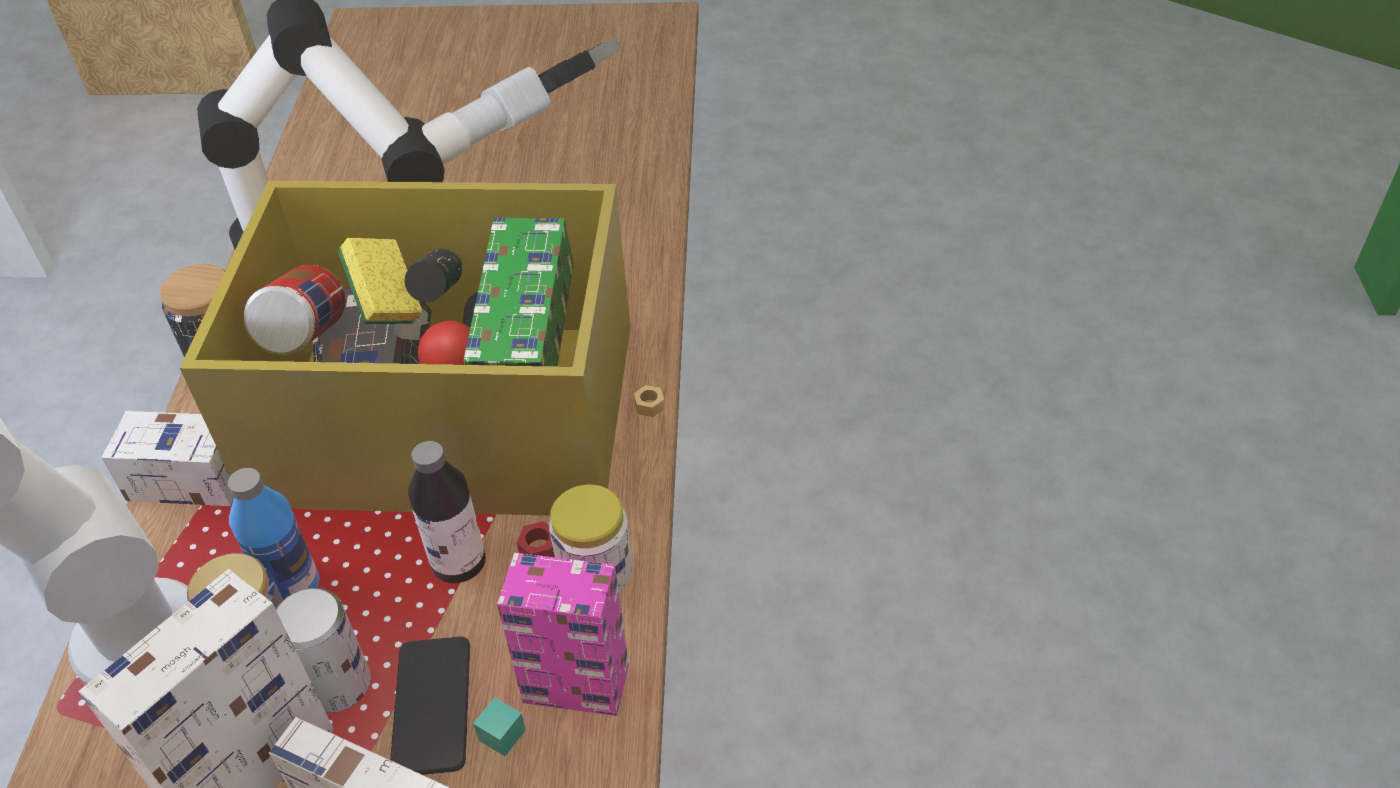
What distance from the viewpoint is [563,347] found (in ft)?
5.19

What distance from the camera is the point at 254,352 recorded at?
1.42 metres

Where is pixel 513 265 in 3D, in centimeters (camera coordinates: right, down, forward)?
(-19.5, -13.5, 135.3)

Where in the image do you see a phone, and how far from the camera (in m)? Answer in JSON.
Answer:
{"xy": [431, 705], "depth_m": 1.242}

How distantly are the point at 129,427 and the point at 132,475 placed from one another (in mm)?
53

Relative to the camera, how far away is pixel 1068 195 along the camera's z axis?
9.033 ft

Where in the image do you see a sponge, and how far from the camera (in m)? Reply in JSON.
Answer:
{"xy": [378, 281], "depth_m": 1.367}

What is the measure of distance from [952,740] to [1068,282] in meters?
1.05

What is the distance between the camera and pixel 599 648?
1151mm

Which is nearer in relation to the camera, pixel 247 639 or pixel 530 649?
pixel 247 639

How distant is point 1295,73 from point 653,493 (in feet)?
7.66

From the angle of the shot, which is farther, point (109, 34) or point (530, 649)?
point (109, 34)

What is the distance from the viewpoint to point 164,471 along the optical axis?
139.4cm

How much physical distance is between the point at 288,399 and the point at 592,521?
1.082ft

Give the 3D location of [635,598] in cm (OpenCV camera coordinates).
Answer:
(-6.6, 21.0, 132.9)

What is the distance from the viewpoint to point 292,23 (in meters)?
1.51

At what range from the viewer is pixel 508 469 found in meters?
1.35

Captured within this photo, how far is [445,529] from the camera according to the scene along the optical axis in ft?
4.21

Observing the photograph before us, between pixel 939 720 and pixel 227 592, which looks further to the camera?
pixel 939 720
